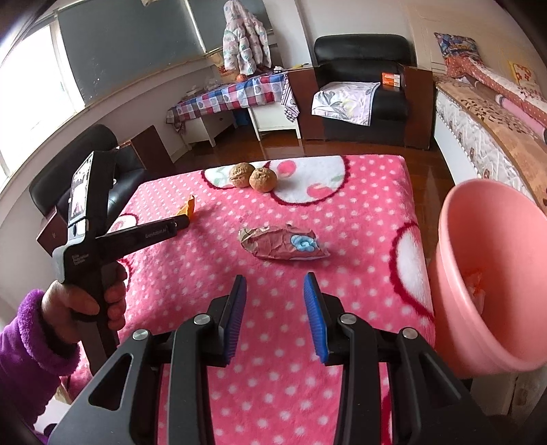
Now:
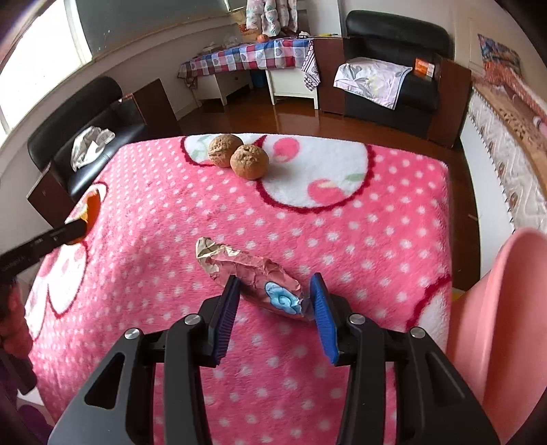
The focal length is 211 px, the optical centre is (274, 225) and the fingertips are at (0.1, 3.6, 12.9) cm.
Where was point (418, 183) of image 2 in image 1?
[382, 172]
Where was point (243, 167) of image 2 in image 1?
[260, 183]
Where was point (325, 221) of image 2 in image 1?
[322, 207]
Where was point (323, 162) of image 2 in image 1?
[314, 172]
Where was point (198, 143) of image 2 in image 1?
[217, 173]
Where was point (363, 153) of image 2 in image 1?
[340, 162]
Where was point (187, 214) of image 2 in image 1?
[222, 221]
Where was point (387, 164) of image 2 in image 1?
[358, 165]
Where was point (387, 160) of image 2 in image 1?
[358, 163]
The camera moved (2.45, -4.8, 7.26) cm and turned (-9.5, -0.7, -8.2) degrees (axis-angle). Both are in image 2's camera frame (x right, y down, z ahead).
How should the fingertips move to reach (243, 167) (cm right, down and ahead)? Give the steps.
Same point in image 1: (260, 183)
Lens distortion: small
Corrected for the turn = (260, 183) rotated by (9.5, 0.7, 8.2) degrees = (271, 144)
Parallax in x = 271 - 243 = 28 px
Pixels from centre = 271 - 274 = -3 px
Depth = (focal length · move right - pixels from centre · move ahead) / parallax = (211 · 2.45 - (-3) · 7.26) / 28 = (516.95 - (-21.78)) / 28 = 538.73 / 28 = 19.2 cm
Right of the camera ≈ -2.9 cm
Down from the camera ≈ -5.5 cm
From the fingertips = (right, down, depth) - fingertips = (-2.9, -5.5, 19.2) - (0.1, 3.6, 12.9) = (-3.0, -9.1, 6.3) cm
Between the fingers? no
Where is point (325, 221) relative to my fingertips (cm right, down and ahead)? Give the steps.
Same point in image 1: (322, 207)
Lens distortion: small
Corrected for the turn = (322, 207) rotated by (9.5, 0.7, 8.2) degrees = (331, 178)
Parallax in y = 178 - 221 = -43 px
Pixels from centre = 178 - 225 = -47 px
Depth = (focal length · move down - pixels from centre · move ahead) / parallax = (211 · (-4.8) - (-47) · 7.26) / (-43) = (-1012.8 - (-341.22)) / (-43) = -671.58 / (-43) = 15.6 cm
Right of the camera = (x - centre x) · depth / focal length = (325 - 274) · 15.6 / 211 = 3.8 cm
Down from the camera = (y - centre y) · depth / focal length = (221 - 225) · 15.6 / 211 = -0.3 cm
From the fingertips = (right, down, depth) - fingertips = (3.8, -0.3, 15.6) - (0.1, 3.6, 12.9) = (3.7, -3.9, 2.7) cm
Between the fingers? no
